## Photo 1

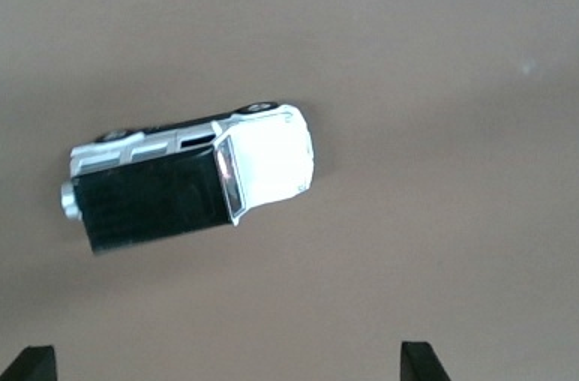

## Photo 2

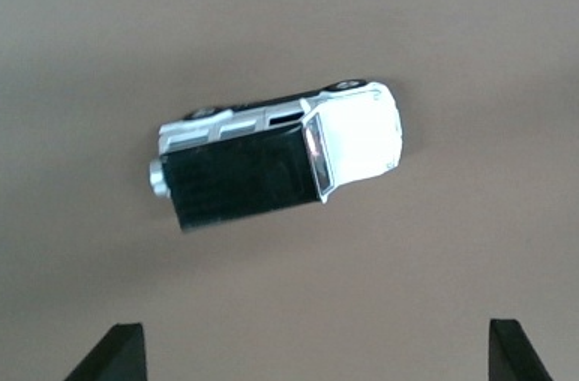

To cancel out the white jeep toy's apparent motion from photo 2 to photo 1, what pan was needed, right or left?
left
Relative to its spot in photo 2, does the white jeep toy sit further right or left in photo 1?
left
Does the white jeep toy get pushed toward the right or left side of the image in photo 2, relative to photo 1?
right
